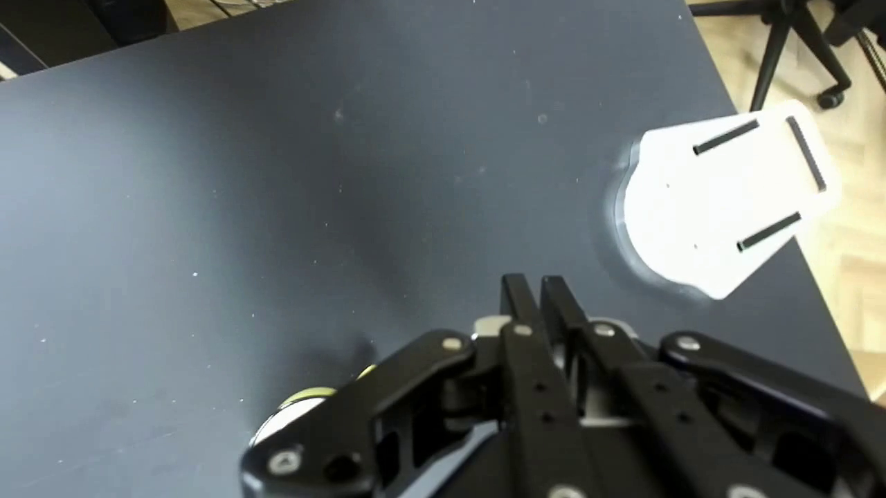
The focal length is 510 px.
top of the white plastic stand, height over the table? 3.6 centimeters.
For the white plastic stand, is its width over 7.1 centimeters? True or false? True.
